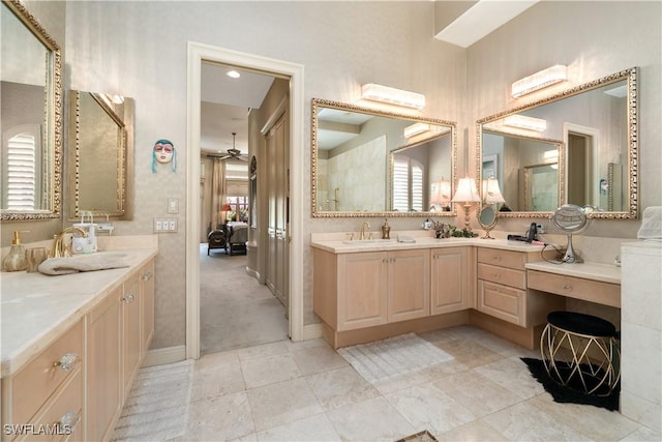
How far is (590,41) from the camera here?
2387 mm

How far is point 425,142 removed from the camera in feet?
10.7

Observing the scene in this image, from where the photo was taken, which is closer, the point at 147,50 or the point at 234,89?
the point at 147,50

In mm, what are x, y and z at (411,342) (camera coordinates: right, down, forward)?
(738, 1114, 2648)

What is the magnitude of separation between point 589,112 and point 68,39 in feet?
13.1

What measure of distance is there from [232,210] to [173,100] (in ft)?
30.4

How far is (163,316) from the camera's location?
227 centimetres

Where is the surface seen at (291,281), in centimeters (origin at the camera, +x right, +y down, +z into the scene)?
(-37, 56, 270)

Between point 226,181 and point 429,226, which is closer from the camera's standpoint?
point 429,226

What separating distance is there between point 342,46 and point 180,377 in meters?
3.17

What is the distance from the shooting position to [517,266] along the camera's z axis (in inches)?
94.7

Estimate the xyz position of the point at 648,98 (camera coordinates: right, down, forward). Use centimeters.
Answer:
(229, -88, 207)

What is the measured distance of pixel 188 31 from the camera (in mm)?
2311

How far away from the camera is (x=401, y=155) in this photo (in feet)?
10.2

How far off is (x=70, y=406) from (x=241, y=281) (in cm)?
425

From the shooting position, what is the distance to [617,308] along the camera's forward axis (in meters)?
2.18

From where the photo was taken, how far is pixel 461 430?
158 cm

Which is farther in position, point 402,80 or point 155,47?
point 402,80

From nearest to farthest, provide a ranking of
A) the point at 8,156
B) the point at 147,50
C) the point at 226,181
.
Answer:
1. the point at 8,156
2. the point at 147,50
3. the point at 226,181

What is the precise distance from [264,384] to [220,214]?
372 inches

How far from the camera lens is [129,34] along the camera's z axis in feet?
7.07

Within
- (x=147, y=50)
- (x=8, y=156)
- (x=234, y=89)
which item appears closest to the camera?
(x=8, y=156)

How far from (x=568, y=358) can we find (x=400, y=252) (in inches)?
61.8
